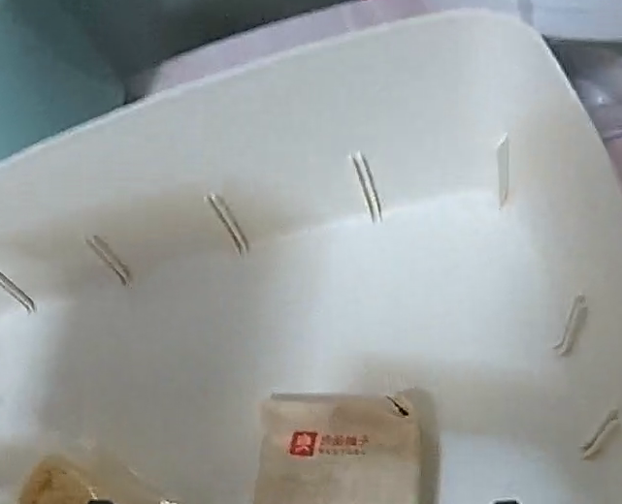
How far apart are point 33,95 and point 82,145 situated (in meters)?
0.12

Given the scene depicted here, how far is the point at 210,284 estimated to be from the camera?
254 mm

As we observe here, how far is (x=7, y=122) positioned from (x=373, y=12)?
0.22m

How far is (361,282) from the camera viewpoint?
0.23 metres

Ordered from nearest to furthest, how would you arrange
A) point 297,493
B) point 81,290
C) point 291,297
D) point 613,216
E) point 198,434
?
point 613,216 < point 297,493 < point 198,434 < point 291,297 < point 81,290

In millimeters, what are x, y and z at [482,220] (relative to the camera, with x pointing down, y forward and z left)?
(-14, 233, -69)

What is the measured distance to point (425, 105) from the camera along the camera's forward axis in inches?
8.03

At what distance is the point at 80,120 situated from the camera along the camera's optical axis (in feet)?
1.05

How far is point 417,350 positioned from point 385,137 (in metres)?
0.08

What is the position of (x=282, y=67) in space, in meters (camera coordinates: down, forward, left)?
(-0.062, 0.191, 0.009)

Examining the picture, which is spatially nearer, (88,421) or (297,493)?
(297,493)

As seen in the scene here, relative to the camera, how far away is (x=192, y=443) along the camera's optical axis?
0.22m

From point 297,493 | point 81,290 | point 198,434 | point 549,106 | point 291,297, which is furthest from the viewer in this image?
point 81,290

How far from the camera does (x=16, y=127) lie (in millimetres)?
296

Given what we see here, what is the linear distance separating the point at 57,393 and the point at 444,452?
173mm

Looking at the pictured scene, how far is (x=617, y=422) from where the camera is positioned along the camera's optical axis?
5.54 inches

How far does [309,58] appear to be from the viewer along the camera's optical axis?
0.19 metres

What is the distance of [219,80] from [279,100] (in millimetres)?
22

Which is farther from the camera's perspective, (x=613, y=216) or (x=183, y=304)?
(x=183, y=304)

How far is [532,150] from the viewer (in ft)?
0.61

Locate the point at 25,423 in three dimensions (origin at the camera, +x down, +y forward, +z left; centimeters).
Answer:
(7.6, 24.5, 13.4)

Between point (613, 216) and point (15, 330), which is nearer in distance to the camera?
point (613, 216)

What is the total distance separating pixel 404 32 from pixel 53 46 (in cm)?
20.6
